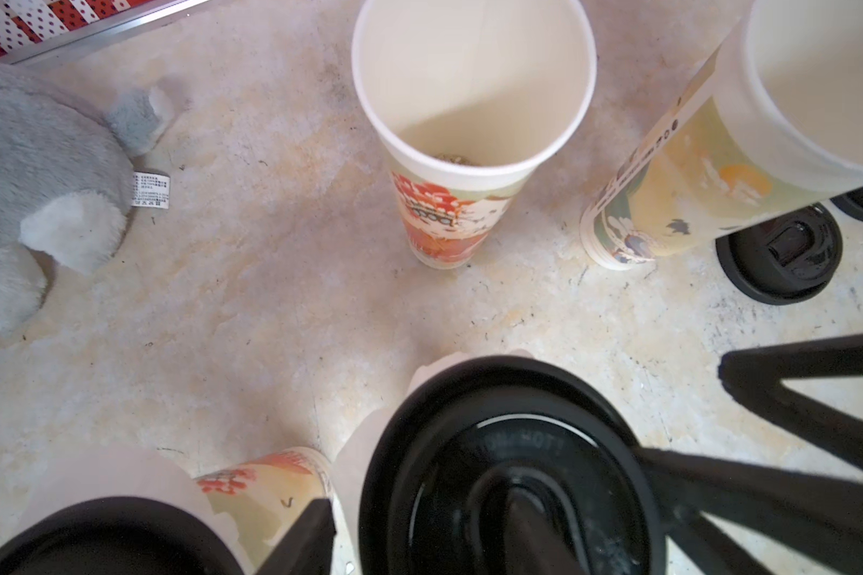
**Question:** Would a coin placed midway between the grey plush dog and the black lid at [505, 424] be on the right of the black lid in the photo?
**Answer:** No

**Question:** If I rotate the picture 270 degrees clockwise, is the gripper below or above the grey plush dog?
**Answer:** Above

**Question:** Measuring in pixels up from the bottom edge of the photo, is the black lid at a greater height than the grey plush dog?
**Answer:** No

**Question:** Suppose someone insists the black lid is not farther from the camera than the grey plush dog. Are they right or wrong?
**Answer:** Right

